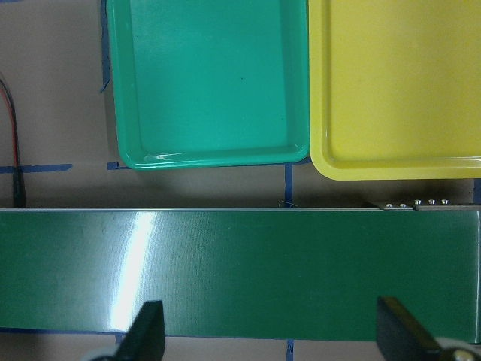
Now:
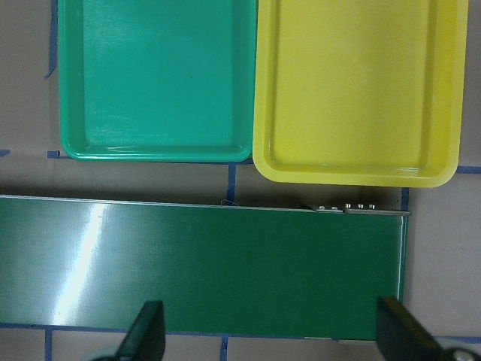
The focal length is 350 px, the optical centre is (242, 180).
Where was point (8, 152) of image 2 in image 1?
[71, 166]
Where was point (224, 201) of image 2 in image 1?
[282, 203]
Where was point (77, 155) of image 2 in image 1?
[136, 165]
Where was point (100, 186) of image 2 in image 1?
[158, 194]
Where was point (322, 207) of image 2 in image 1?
[389, 205]
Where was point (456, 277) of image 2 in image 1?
out of view
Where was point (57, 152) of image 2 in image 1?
[116, 163]
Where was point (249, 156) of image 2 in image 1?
[307, 155]
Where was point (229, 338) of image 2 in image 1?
[295, 342]
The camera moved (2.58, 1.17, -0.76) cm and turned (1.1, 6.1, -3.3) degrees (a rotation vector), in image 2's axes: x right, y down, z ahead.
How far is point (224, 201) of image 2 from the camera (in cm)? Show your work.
In image 1: (282, 203)
Lens distortion: small
Without the rotation = (282, 203) rotated by (-1.1, -6.1, 3.3) degrees = (243, 211)
Disparity in x = 243 - 224 = 19 px
Pixels from centre = 243 - 242 = 1 px
Depth = (focal length · move right - pixels from centre · move ahead) / disparity = (350 · 2.58 - 1 · (-0.76)) / 19 = (903 - (-0.76)) / 19 = 903.76 / 19 = 47.6 cm
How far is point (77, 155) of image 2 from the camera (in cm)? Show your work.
In image 1: (136, 165)
Lens distortion: small
Without the rotation = (136, 165) rotated by (-1.1, -6.1, 3.3) degrees = (95, 164)
Disparity in x = 95 - 77 = 18 px
Pixels from centre = 95 - 242 = -147 px
Depth = (focal length · move right - pixels from centre · move ahead) / disparity = (350 · 2.58 - (-147) · (-0.76)) / 18 = (903 - 111.72) / 18 = 791.28 / 18 = 44.0 cm
